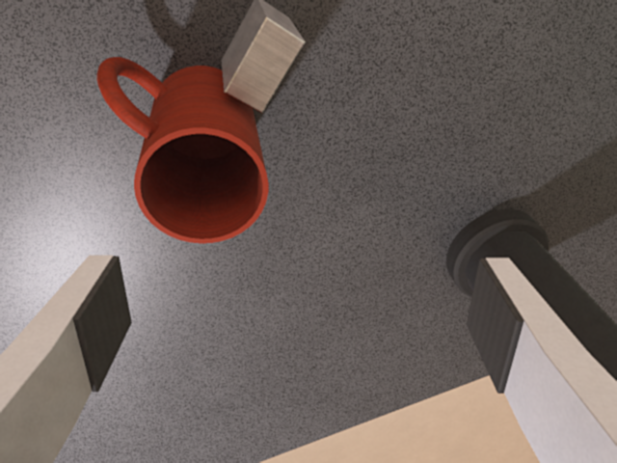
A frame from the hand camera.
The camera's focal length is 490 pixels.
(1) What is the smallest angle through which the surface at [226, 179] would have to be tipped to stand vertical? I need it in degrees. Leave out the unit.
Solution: 0
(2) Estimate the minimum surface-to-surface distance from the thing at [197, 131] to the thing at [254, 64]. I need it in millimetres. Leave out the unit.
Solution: 5
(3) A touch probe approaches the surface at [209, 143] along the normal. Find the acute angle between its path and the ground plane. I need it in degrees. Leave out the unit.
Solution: 90
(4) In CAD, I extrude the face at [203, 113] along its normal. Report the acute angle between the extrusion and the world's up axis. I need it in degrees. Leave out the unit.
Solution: 90
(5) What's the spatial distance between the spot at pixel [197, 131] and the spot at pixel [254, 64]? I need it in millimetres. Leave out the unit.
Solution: 55
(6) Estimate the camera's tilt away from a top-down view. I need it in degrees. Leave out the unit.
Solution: 36
